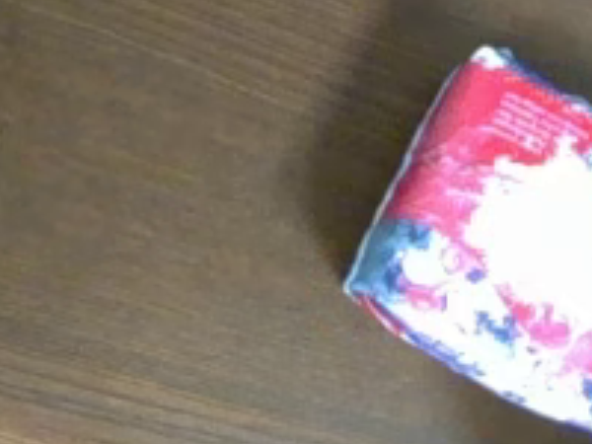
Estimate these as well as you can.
depth to the surface at (365, 16) (mm): 452
dist the surface at (368, 75) to the surface at (28, 28) (mm): 160
range the surface at (253, 368) to the surface at (365, 16) (mm): 172
depth at the surface at (28, 28) (mm): 425
distance from camera to the surface at (152, 19) (mm): 435
spatial distance the surface at (407, 350) to the surface at (152, 19) (mm): 193
the surface at (253, 368) camera distance (mm): 445
